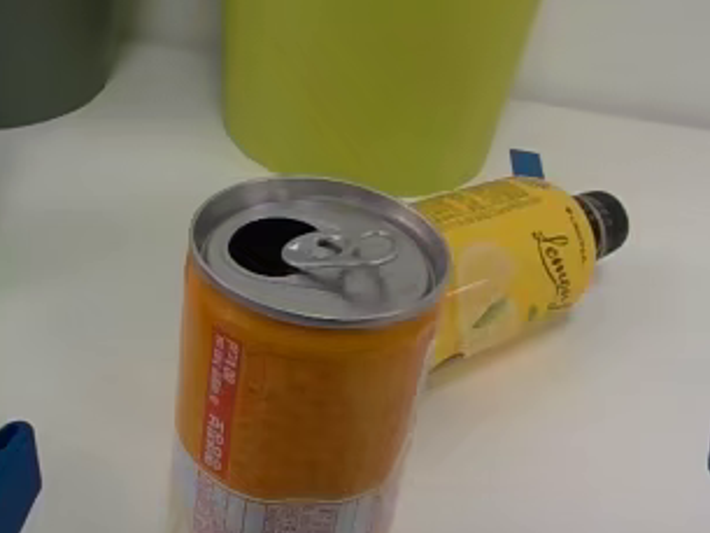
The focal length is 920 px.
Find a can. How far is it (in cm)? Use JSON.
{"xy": [308, 345], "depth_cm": 16.2}
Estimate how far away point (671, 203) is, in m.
0.533
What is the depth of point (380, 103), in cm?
45.4
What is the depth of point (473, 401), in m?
0.350
